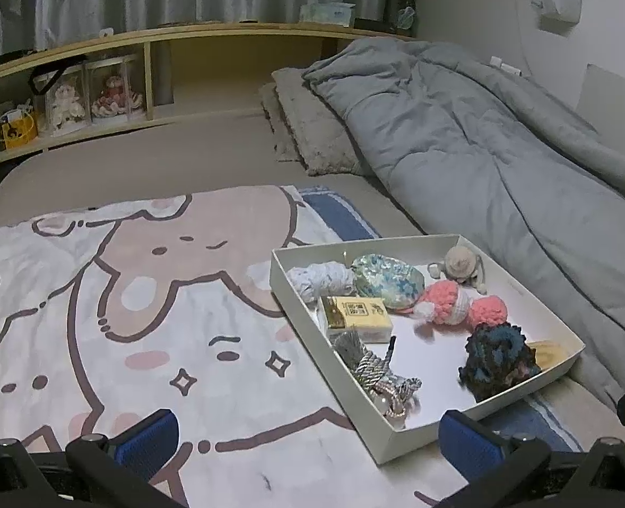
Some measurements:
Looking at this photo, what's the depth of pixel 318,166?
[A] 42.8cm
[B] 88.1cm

B

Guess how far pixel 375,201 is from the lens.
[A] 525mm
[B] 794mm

B

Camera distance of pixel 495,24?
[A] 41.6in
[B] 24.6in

A

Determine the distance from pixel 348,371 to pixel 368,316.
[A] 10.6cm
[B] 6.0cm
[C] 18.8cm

A

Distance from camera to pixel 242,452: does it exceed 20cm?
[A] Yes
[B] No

A

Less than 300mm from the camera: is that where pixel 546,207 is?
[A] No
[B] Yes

A

